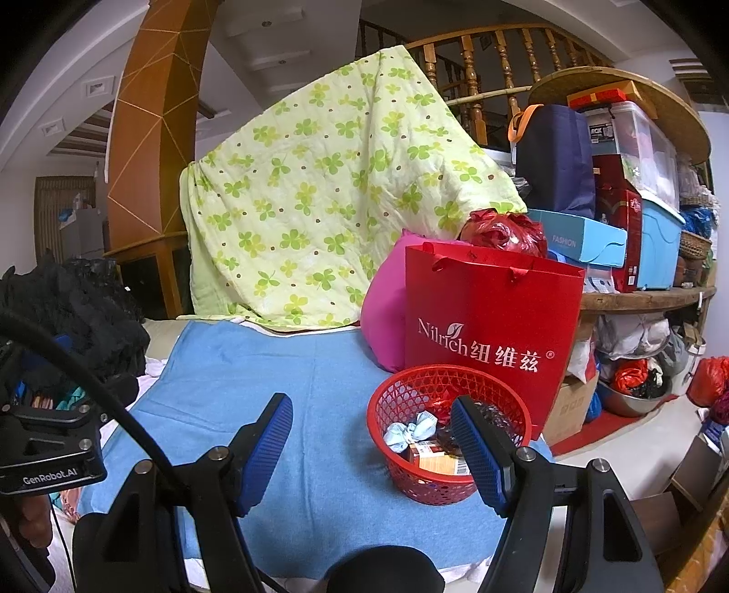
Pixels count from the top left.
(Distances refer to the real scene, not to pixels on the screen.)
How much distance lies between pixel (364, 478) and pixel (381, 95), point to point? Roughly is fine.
53 in

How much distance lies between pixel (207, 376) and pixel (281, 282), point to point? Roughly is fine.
22 in

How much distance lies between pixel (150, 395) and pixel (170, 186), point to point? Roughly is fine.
38 in

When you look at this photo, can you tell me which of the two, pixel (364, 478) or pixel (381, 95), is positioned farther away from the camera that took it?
pixel (381, 95)

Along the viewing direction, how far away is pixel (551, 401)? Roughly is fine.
16 in

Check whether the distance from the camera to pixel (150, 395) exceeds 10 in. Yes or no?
yes

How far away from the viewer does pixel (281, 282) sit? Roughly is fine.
45 in

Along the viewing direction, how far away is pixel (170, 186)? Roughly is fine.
37 in

